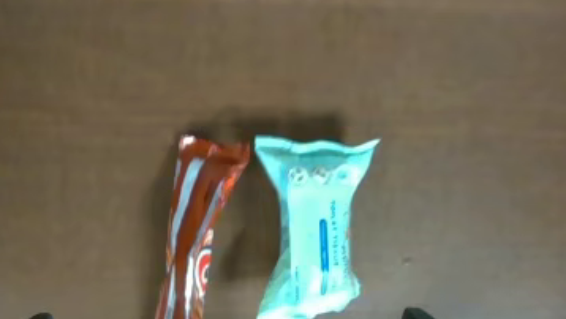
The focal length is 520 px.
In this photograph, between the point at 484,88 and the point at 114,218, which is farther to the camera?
the point at 484,88

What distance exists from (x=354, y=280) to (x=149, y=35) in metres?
0.22

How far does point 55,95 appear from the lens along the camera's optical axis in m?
0.34

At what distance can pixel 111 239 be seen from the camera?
34.3cm

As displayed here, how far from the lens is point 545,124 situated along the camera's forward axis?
0.41 meters

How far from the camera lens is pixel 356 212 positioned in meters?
0.38

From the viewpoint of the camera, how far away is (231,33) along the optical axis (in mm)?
364

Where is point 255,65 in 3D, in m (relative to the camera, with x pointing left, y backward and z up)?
(0.021, -0.367, 0.067)

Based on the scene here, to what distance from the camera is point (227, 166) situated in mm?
333

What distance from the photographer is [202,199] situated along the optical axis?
1.085 feet

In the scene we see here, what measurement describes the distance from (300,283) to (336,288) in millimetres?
24

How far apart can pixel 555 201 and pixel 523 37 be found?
0.13 metres

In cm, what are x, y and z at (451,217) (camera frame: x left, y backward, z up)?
(-12.2, -38.9, -4.2)

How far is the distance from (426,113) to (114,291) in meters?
0.26

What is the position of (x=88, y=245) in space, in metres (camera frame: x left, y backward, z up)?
(0.134, -0.340, -0.059)

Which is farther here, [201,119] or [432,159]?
[432,159]

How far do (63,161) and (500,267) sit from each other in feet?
1.06

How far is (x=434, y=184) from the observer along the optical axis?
388mm

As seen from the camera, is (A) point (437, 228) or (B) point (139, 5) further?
(A) point (437, 228)

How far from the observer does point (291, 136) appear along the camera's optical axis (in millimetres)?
369

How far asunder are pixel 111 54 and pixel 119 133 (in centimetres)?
5.6
